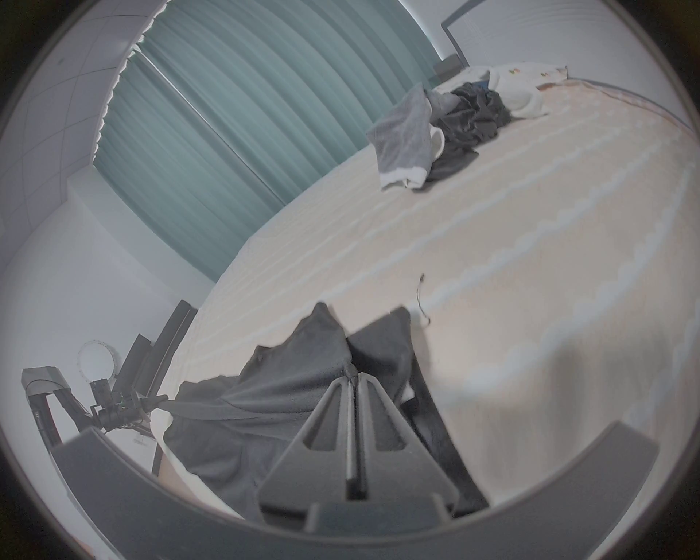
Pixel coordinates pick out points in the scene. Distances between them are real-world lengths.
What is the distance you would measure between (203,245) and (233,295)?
5.969 ft

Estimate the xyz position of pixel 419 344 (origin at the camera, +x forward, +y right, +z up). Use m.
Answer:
(0.138, 0.055, -0.051)

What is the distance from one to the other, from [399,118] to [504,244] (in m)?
0.332

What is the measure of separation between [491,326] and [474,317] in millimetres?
15

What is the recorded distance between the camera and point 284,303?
31.6 centimetres

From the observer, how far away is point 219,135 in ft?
3.589

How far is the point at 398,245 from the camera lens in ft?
0.752

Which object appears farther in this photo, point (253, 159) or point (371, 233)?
point (253, 159)

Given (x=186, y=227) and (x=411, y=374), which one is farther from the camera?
(x=186, y=227)

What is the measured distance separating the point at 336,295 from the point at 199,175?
1.943 metres

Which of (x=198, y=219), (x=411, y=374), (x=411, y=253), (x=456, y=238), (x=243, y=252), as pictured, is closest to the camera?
(x=411, y=374)

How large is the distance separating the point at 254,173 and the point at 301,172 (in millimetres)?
410

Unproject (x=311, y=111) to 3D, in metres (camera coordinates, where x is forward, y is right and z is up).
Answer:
(1.072, -0.272, 1.211)

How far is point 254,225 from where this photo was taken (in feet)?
5.566

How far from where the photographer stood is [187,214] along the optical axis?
5.012ft

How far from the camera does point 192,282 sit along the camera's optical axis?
1.971 meters

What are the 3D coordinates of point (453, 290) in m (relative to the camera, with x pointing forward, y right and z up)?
(0.148, 0.088, -0.009)

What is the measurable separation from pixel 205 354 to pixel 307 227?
0.466 m

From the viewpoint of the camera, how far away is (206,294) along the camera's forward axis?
6.891 feet

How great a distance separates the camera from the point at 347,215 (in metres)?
0.396

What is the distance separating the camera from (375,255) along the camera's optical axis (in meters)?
0.244

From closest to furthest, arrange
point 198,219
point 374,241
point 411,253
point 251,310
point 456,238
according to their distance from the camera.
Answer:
point 456,238 < point 411,253 < point 374,241 < point 251,310 < point 198,219

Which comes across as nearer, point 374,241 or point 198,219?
point 374,241
